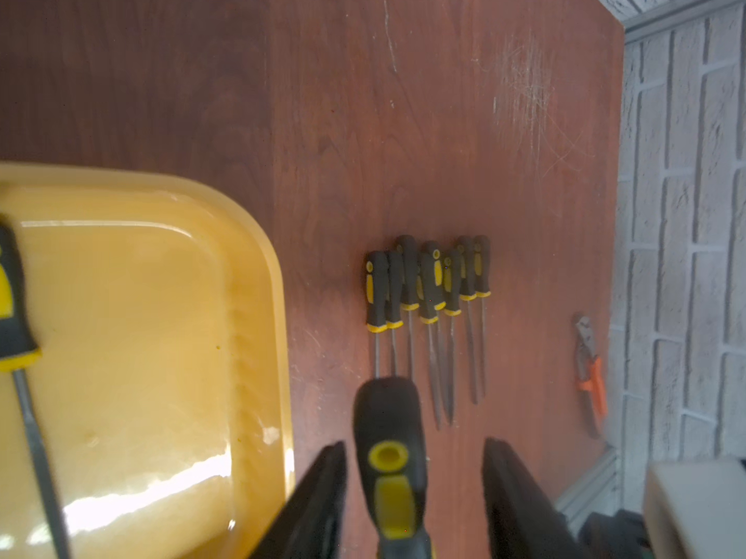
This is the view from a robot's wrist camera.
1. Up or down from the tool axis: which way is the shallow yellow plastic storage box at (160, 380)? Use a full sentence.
In the end effector's frame, the vertical direction toward the shallow yellow plastic storage box at (160, 380) is down.
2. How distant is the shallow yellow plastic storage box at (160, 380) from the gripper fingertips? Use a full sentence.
From the end effector fingertips to the shallow yellow plastic storage box at (160, 380) it is 18.4 centimetres.
